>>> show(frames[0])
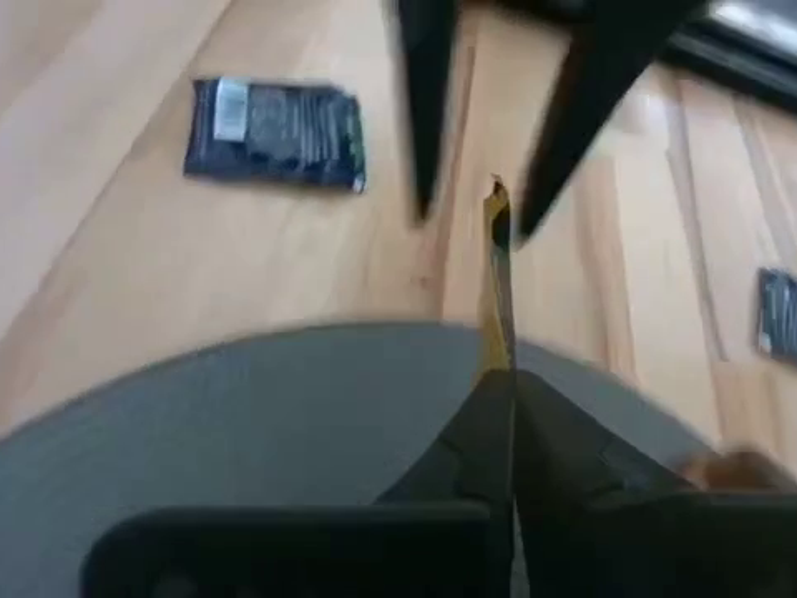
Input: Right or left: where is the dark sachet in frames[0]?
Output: Left.
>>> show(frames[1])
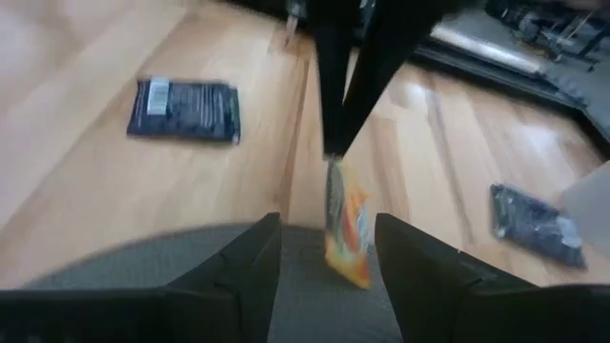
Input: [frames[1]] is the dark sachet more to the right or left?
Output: Left.
